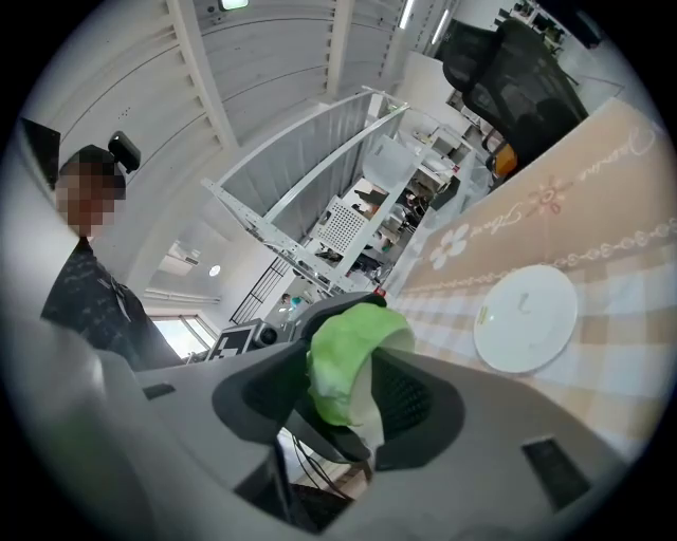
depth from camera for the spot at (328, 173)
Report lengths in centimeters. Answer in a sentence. That's 94.7 cm.
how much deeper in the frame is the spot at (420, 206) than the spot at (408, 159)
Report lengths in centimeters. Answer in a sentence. Depth difference is 109.4 cm.
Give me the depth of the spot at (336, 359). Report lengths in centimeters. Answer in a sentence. It's about 9.1 cm away.
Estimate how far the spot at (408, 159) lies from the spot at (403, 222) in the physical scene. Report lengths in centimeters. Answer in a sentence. I get 151.4 cm.
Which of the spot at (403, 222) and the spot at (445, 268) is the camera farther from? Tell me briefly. The spot at (403, 222), by depth.
